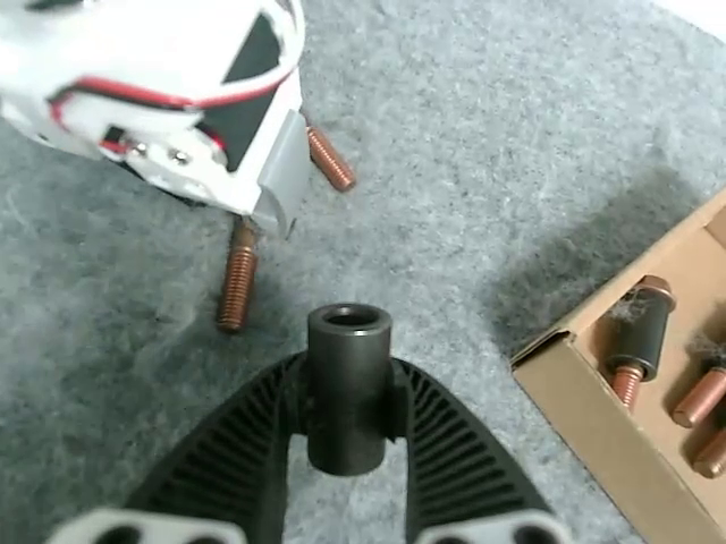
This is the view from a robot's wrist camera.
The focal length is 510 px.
Point x=539, y=44 appears at a camera distance of 30.3 centimetres.
Point x=455, y=169 is at a depth of 23.6 centimetres.
The box wall located at x=591, y=419 appears at a camera distance of 16.9 centimetres.
Comparing point x=9, y=169 with point x=133, y=456, the nearer to the camera is point x=133, y=456.
The distance between the lens and point x=127, y=359 is 15.8 centimetres.
Point x=57, y=187 appears at a camera distance of 17.7 centimetres.
Point x=342, y=228 has a depth from the camera of 20.2 centimetres.
